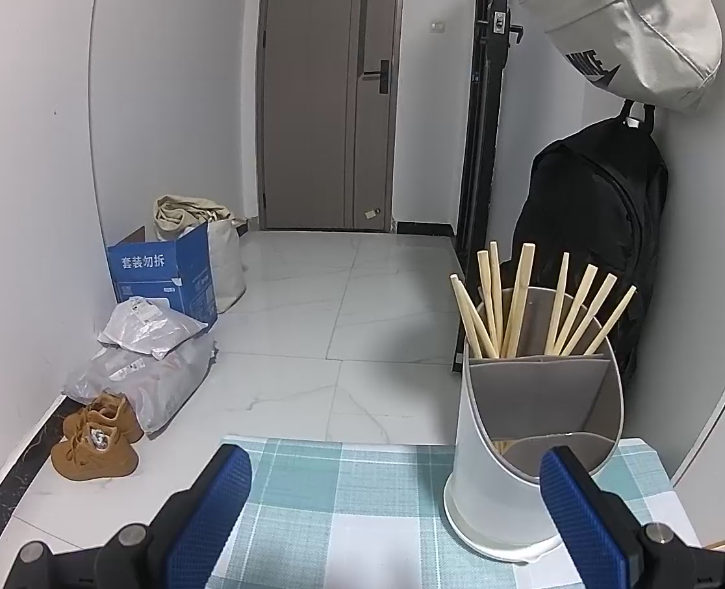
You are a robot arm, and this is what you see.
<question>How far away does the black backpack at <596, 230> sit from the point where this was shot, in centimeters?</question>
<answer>38.1cm</answer>
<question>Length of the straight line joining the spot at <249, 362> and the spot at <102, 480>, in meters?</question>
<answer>0.597m</answer>
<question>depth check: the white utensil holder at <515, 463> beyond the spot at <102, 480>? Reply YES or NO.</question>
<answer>NO</answer>
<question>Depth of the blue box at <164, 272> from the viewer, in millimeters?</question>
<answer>1153mm</answer>
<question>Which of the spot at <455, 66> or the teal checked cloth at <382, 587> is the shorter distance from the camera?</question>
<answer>the teal checked cloth at <382, 587></answer>
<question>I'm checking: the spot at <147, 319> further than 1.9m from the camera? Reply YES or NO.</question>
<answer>NO</answer>
